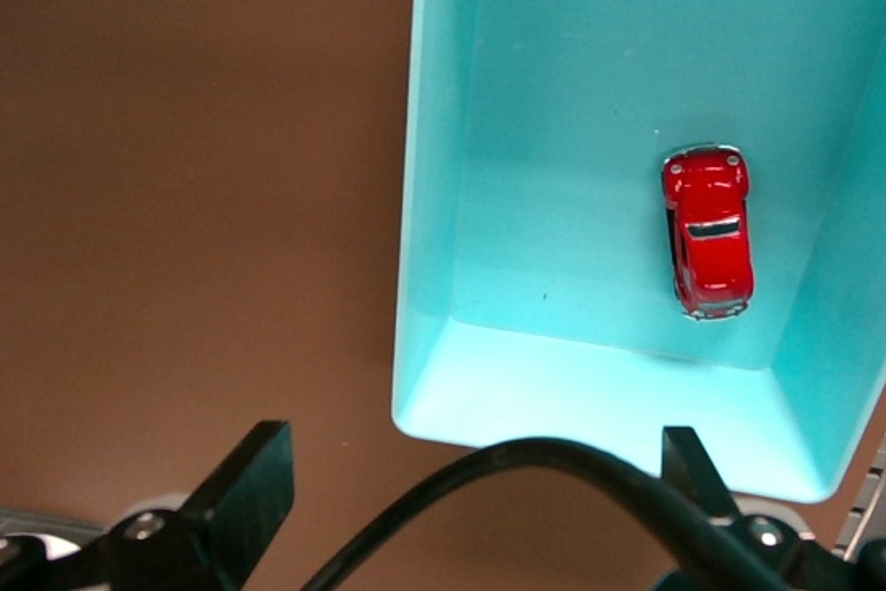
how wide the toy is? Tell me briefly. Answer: Roughly 4.3 cm.
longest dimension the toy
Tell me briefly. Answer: close to 10.6 cm
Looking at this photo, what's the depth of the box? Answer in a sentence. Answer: I'd estimate 35.4 cm.
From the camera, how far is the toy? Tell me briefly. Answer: Roughly 36.1 cm.
